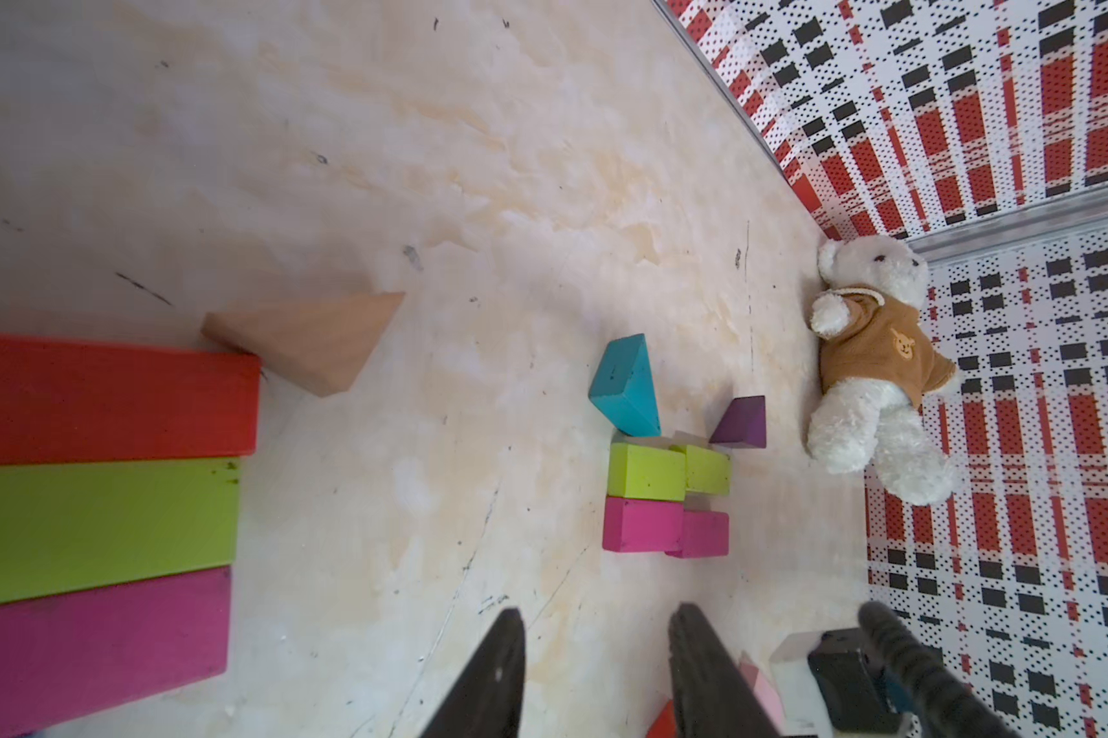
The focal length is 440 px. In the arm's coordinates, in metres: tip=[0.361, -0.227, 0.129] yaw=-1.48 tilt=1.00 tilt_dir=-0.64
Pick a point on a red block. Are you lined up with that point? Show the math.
Red block: at (195, 418)
Going straight down, the gripper lands at: (388, 566)
Gap right in the picture ≈ -0.065 m
Gap up in the picture ≈ 0.047 m
Picture right, in the arm's axes = (cos(yaw), sin(yaw)) = (cos(-1.48), sin(-1.48)) = (0.091, -0.996)
Picture up, in the arm's axes = (-sin(yaw), cos(yaw)) = (0.996, 0.091)
Move = gap right × picture right + gap up × picture up = -0.065 × (0.091, -0.996) + 0.047 × (0.996, 0.091) = (0.041, 0.069) m
Target = tip + move = (0.361, -0.227) + (0.041, 0.069) = (0.402, -0.158) m
Distance to move = √(0.041² + 0.069²) = 0.080 m
Lined up (within 0.02 m)? 0.080 ≥ 0.02, so no
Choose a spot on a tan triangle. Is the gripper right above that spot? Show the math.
Tan triangle: at (315, 341)
Going straight down, the gripper lands at: (388, 566)
Gap right in the picture ≈ -0.041 m
Gap up in the picture ≈ 0.071 m
Picture right, in the arm's axes = (cos(yaw), sin(yaw)) = (cos(-1.48), sin(-1.48)) = (0.091, -0.996)
Picture up, in the arm's axes = (-sin(yaw), cos(yaw)) = (0.996, 0.091)
Move = gap right × picture right + gap up × picture up = -0.041 × (0.091, -0.996) + 0.071 × (0.996, 0.091) = (0.067, 0.047) m
Target = tip + move = (0.361, -0.227) + (0.067, 0.047) = (0.428, -0.180) m
Distance to move = √(0.067² + 0.047²) = 0.082 m
Lined up (within 0.02 m)? 0.082 ≥ 0.02, so no
